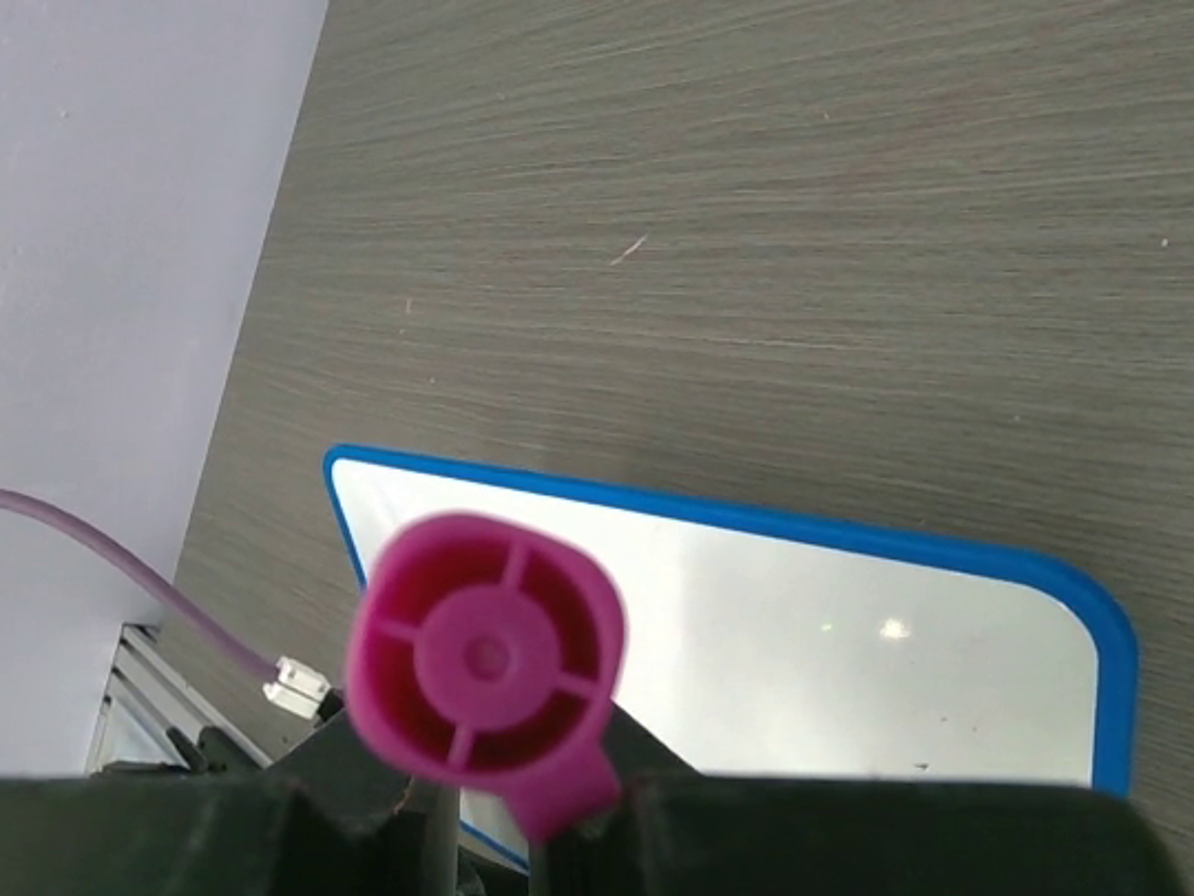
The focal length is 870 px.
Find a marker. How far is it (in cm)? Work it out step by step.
Position in the image: (487, 664)
Opposite edges: (481, 791), (490, 519)
Apparent size = √((490 − 481)² + (791 − 519)²) = 272 px
True size ≈ 2.0 cm
Depth = focal length × true size ÷ apparent size = 870 × 2.0 ÷ 272 = 6.4 cm
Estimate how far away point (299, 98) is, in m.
0.787
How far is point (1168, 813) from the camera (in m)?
0.262
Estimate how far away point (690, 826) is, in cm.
3.5
